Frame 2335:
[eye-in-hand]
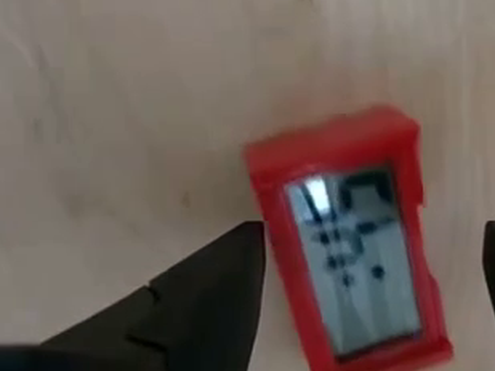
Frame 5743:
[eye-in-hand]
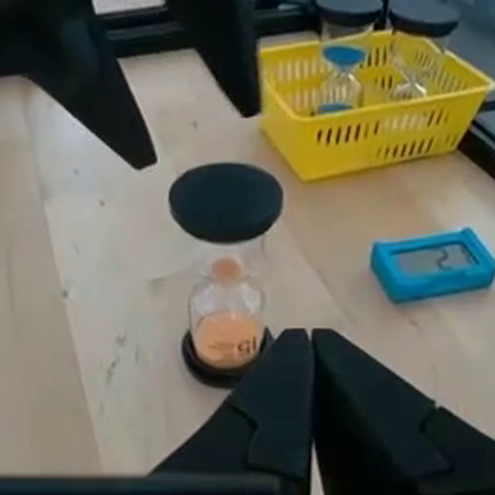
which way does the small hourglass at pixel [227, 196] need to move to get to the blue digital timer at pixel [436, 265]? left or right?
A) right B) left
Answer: A) right
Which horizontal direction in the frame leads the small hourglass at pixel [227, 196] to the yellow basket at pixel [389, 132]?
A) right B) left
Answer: A) right
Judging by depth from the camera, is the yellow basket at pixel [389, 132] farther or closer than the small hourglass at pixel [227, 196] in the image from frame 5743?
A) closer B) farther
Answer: B) farther
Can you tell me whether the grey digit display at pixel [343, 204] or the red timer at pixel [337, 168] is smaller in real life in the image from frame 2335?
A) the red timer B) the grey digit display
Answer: B) the grey digit display
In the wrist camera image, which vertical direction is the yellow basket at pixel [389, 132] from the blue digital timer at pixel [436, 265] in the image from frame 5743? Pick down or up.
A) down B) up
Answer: B) up
